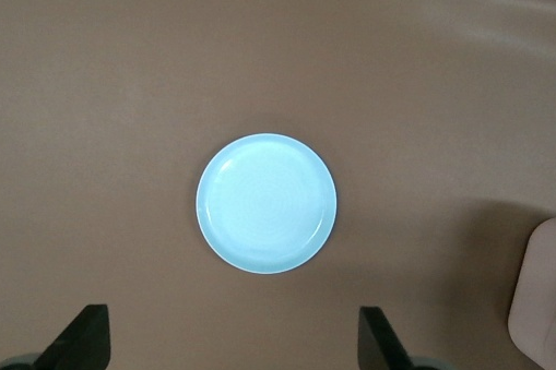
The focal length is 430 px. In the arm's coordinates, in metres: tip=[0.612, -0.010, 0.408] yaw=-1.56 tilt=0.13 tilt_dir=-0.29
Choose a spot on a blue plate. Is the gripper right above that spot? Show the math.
Blue plate: pixel (268, 195)
Where the gripper would land: (242, 228)
Offset right in the image ~ 0.036 m
Offset up in the image ~ 0.043 m
Image right, in the arm's axes = (cos(yaw), sin(yaw)) = (cos(-1.56), sin(-1.56)) = (0.011, -1.000)
Image up, in the arm's axes = (-sin(yaw), cos(yaw)) = (1.000, 0.011)
Move = offset right * image right + offset up * image up = 0.036 * (0.011, -1.000) + 0.043 * (1.000, 0.011) = (0.043, -0.036) m
Goal = tip + move = (0.612, -0.010) + (0.043, -0.036) = (0.655, -0.046) m
Distance to move = sqrt(0.043**2 + (-0.036)**2) = 0.056 m
Lined up (within 0.02 m)? 0.056 >= 0.02, so no
